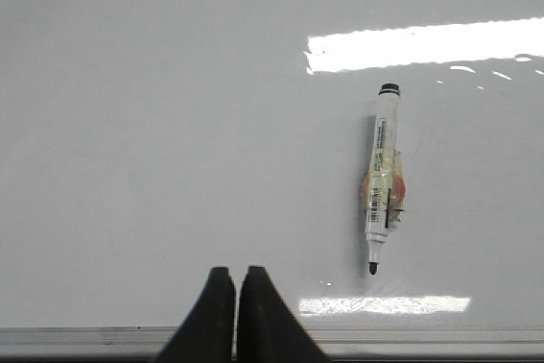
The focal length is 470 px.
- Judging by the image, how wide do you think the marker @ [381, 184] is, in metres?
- 0.017 m
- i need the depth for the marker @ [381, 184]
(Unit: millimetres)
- 324 mm
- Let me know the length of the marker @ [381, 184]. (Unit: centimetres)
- 13.5 cm
